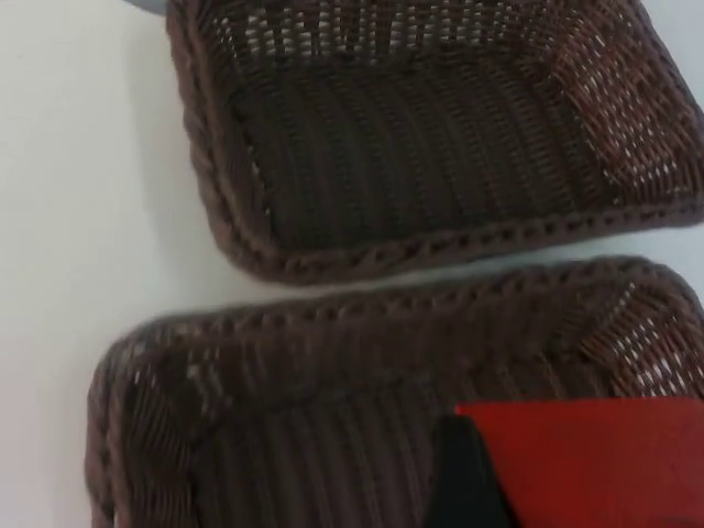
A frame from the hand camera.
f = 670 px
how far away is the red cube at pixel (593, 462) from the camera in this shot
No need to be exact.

~11 cm

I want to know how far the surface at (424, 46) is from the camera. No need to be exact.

~44 cm

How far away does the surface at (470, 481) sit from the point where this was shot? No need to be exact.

~9 cm

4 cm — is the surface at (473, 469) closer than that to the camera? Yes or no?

No

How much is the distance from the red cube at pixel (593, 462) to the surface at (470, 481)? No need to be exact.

~3 cm

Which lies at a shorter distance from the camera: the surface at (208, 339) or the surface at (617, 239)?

The surface at (208, 339)

